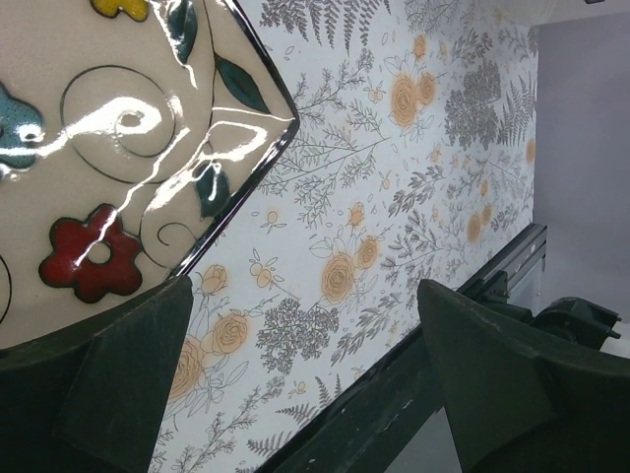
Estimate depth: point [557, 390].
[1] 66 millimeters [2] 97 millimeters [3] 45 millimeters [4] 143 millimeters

1

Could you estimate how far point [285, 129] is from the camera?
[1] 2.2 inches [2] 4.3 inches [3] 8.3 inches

3

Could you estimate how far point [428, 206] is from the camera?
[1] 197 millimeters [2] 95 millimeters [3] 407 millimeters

3

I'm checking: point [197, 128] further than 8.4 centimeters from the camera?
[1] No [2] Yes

2

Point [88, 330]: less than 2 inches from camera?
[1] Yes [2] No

2

